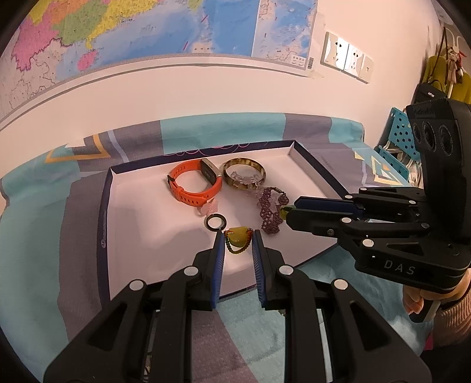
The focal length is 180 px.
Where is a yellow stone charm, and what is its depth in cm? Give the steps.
Location: (238, 236)
Endpoints: (227, 235), (248, 237)
Size in the image = √((248 - 227)² + (237 - 235)²) = 21 px
Actual size ≈ 1.4 cm
Distance from the camera = focal length · actual size / size in the image = 180 · 1.4 / 21 = 12.0 cm
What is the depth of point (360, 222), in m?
0.096
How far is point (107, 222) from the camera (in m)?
0.154
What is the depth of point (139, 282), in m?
0.066
